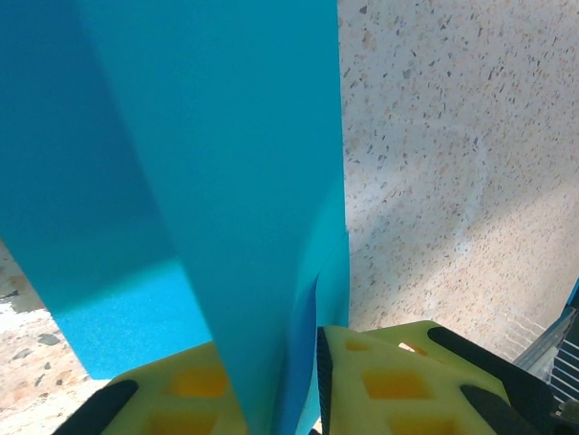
The teal paper sheet @ (x=220, y=66), left or right of the fingertips, and how much, in cm? Answer: left: 1.9 centimeters
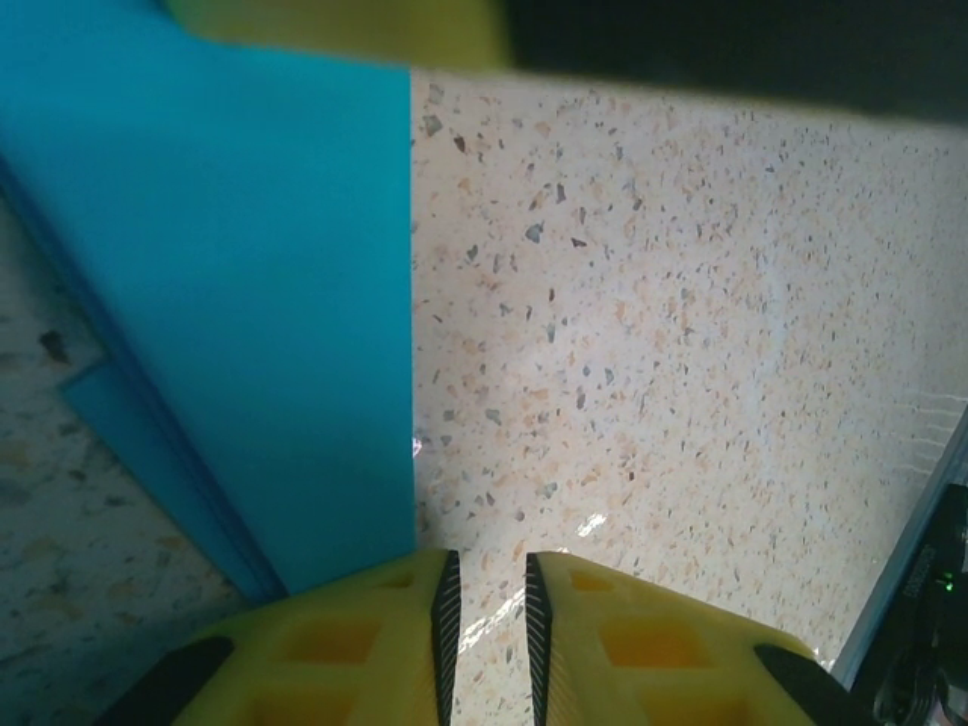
The teal paper sheet @ (x=214, y=189), left or right of the fingertips, and how much, in cm? Answer: left: 3.2 centimeters
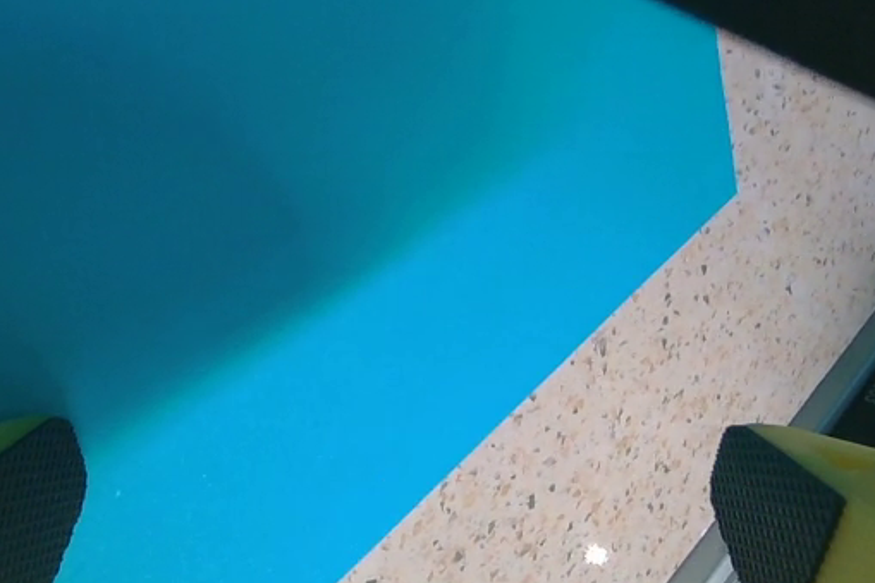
The teal paper sheet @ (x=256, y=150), left or right of the fingertips, and how much, in cm? Answer: left: 2.1 centimeters
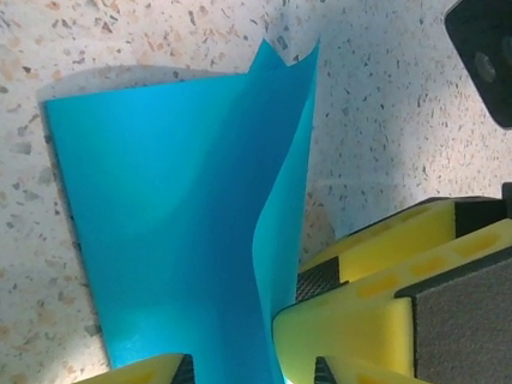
The thin teal-blue paper sheet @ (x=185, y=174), left or right of the fingertips, and how much, in cm? Answer: left: 1.8 centimeters
